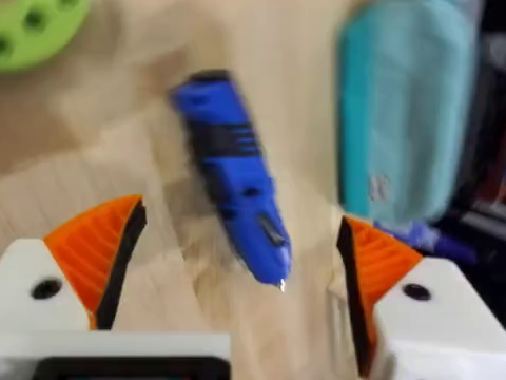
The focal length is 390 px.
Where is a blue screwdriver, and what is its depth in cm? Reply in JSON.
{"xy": [233, 181], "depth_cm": 27.4}
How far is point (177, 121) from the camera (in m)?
0.270
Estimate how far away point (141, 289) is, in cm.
30.3
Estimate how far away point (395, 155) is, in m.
0.373
